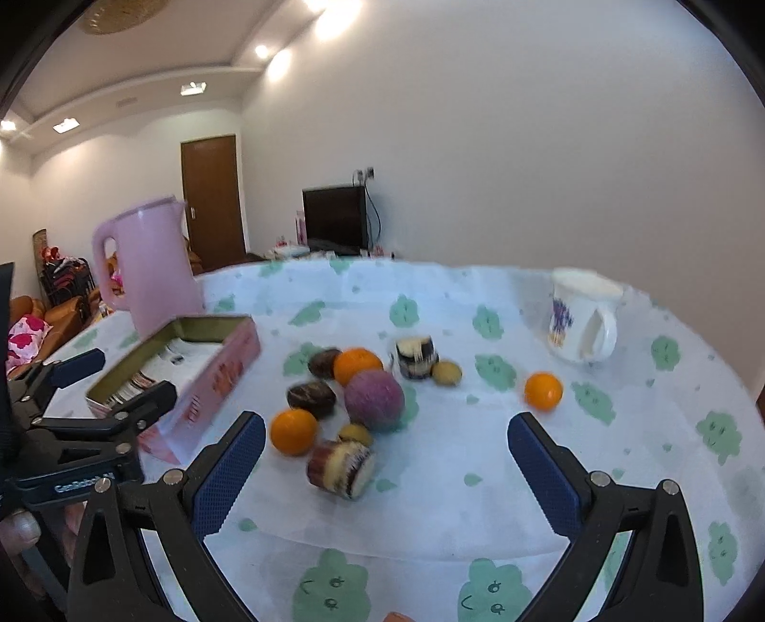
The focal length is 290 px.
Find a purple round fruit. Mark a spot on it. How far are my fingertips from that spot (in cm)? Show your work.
Where the fingertips would meet: at (388, 411), depth ≈ 12.9 cm
Purple round fruit: at (373, 400), depth ≈ 21.5 cm
Ahead = object depth - fingertip depth = 21.5 - 12.9 = 8.6 cm
Right of the fingertips ≈ -1.1 cm
Down from the fingertips ≈ 1.6 cm
Total distance = √(ahead² + right² + down²) = √(8.6² + (-1.1)² + 1.6²) = 8.8 cm
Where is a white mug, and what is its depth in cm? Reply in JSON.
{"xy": [580, 316], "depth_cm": 28.1}
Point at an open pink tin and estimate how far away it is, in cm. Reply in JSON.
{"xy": [201, 378], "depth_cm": 23.0}
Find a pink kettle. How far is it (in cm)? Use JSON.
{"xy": [153, 268], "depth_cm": 34.6}
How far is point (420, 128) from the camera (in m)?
1.352
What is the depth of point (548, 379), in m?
0.240
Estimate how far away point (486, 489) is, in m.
0.178
